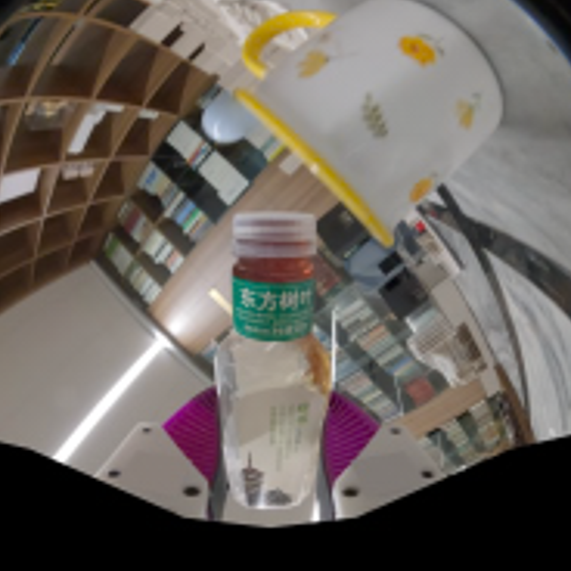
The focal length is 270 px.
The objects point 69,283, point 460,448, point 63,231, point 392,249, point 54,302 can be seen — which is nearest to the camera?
point 392,249

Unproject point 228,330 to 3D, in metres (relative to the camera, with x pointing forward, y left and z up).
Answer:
(2.747, 0.591, -0.467)

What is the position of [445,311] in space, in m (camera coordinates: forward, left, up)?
(0.747, -0.506, -0.084)

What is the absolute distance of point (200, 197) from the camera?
2.464 meters

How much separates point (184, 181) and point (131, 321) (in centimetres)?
171.7

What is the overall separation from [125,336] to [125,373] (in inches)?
17.99

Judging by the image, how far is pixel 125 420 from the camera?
6.785 feet

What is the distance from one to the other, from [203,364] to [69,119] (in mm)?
2848

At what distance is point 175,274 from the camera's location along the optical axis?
2591 millimetres

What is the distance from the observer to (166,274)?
279.3 cm

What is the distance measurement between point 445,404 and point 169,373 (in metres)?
3.369

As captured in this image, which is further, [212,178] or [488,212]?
[212,178]

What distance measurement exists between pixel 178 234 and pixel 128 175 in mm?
824

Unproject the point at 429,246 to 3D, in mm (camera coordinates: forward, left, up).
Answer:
(523, -312, 82)

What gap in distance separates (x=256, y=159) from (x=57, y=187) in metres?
1.869

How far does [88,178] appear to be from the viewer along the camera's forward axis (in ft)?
5.633

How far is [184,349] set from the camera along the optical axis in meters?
2.973

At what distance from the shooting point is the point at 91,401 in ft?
6.298

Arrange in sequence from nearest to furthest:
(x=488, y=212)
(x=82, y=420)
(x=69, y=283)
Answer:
(x=488, y=212), (x=82, y=420), (x=69, y=283)

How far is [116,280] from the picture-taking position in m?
2.784

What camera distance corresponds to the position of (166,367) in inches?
110.68

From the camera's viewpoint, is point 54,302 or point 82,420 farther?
point 54,302

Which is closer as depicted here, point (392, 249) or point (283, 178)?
point (392, 249)
